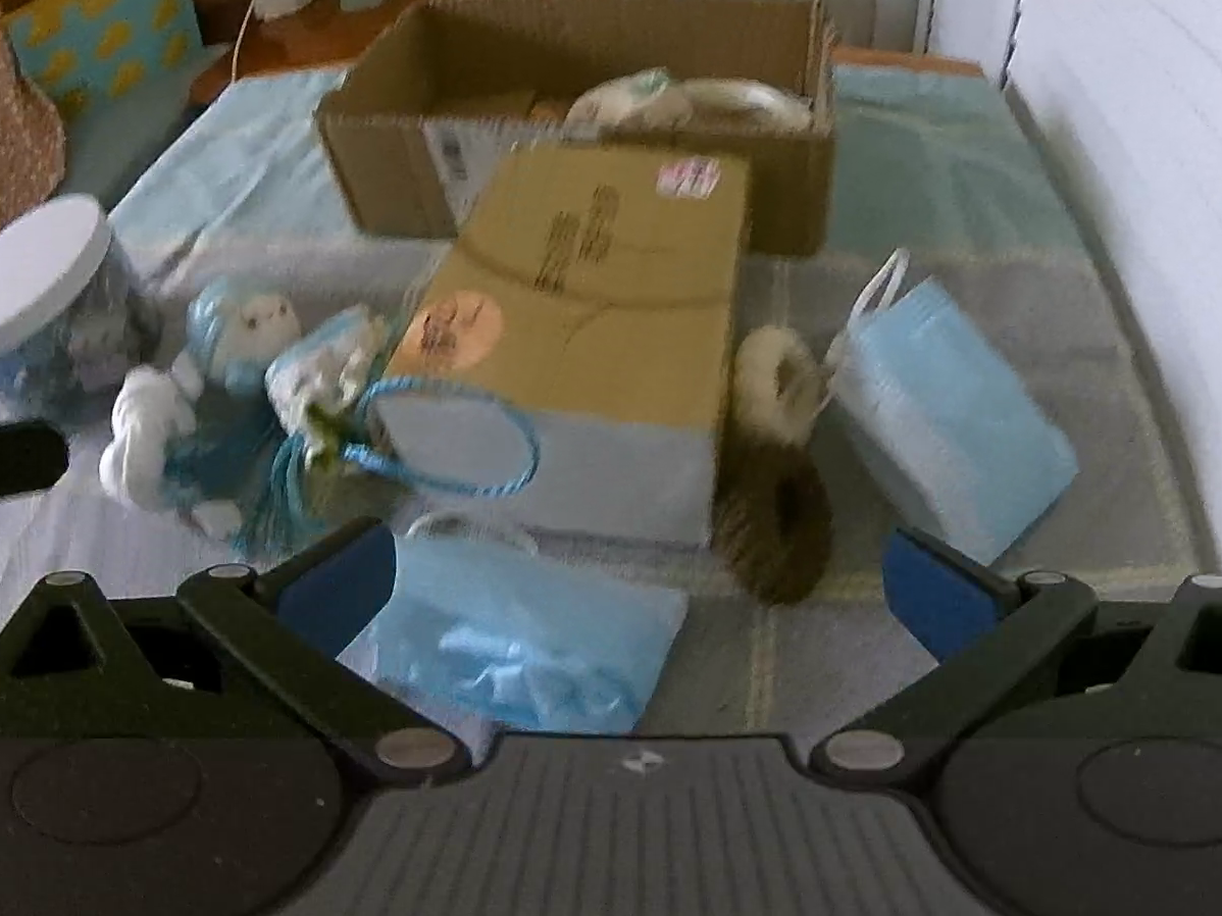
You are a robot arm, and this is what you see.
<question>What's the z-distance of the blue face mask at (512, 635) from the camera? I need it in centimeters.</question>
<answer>~17.8cm.</answer>
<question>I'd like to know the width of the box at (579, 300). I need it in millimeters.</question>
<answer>~93mm.</answer>
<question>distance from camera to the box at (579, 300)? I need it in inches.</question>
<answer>~8.7in.</answer>
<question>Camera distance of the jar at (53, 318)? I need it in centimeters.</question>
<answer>~24.7cm.</answer>
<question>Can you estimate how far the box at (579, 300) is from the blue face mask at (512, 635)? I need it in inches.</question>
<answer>~3.8in.</answer>
